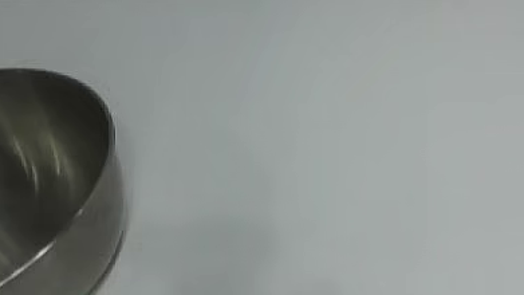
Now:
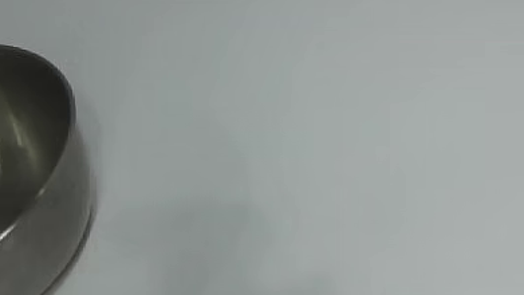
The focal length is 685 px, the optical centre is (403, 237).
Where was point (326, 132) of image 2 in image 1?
[348, 159]
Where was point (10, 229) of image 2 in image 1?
[49, 247]
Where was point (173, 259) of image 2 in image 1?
[199, 278]
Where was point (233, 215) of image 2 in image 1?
[257, 237]
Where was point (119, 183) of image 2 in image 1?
[150, 203]
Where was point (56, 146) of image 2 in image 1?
[93, 167]
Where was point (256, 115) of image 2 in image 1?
[282, 142]
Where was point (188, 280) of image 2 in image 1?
out of view
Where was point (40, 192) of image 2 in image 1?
[78, 211]
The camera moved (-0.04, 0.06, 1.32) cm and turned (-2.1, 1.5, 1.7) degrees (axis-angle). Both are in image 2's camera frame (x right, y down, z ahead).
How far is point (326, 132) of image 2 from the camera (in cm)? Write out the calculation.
Same point in image 1: (348, 159)
Lens distortion: small
Without the rotation = (348, 159) rotated by (2.1, -1.5, -1.7) degrees = (327, 135)
Shift in y = 135 - 132 = 3 px, too small to triangulate
Depth ≈ 43.0 cm
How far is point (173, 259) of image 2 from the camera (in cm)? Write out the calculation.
Same point in image 1: (199, 278)
Lens distortion: small
Without the rotation = (199, 278) rotated by (2.1, -1.5, -1.7) degrees = (181, 259)
Shift in x = 181 - 173 = 8 px, too small to triangulate
Depth ≈ 37.8 cm
